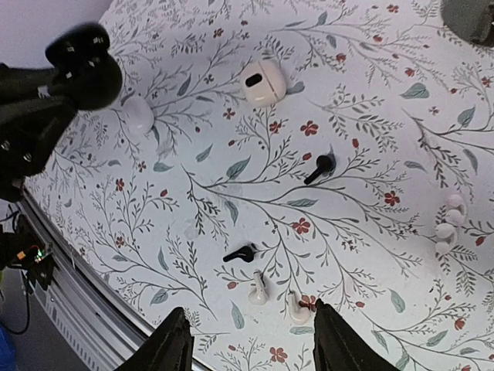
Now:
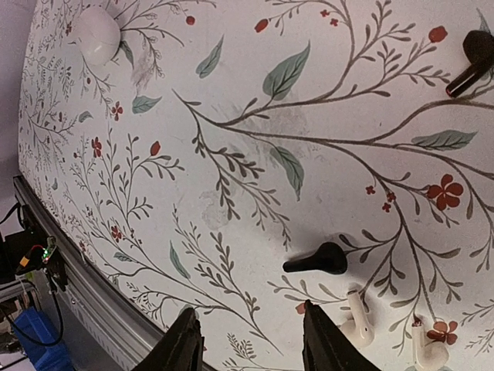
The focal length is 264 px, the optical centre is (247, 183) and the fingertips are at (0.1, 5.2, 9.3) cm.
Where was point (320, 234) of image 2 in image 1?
[242, 242]
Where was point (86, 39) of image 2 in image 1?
[132, 117]
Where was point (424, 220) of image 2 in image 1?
[291, 238]
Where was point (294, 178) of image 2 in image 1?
[233, 215]
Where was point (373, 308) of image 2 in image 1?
[267, 285]
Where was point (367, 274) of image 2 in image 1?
[264, 265]
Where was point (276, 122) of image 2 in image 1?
[229, 189]
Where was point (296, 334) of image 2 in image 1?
[226, 304]
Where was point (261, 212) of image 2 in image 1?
[216, 231]
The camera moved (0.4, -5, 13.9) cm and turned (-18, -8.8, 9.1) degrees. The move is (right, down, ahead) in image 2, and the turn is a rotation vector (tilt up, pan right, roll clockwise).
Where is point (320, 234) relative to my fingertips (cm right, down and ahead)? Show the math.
Match in image 1: (242, 242)
Lens distortion: small
With the camera's turn undone = (242, 242) rotated by (18, 8.8, -9.1) degrees = (285, 155)
Shift in y = 155 − 234 = -79 px
Pixels from centre = 155 − 183 = -28 px
Depth = (focal length × move down − pixels from centre × move ahead) / shift = (264 × (-5) − (-28) × 13.9) / (-79) = (-1320 − (-389.2)) / (-79) = -930.8 / (-79) = 11.8 cm
Right of the camera ≈ 3.4 cm
Down from the camera ≈ 2.4 cm
Offset = (right, down, depth) − fingertips = (3.4, 2.4, 11.8) − (0.1, 5.2, 9.3) = (3.3, -2.8, 2.5) cm
Between the fingers? no
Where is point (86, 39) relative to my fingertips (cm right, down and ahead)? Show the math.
Match in image 1: (132, 117)
Lens distortion: too large to triangulate
Depth by eye ≈ 15.6 cm
Right of the camera ≈ -12.5 cm
Down from the camera ≈ -11.2 cm
Offset = (right, down, depth) − fingertips = (-12.5, -11.2, 15.6) − (0.1, 5.2, 9.3) = (-12.6, -16.4, 6.3) cm
Between the fingers? no
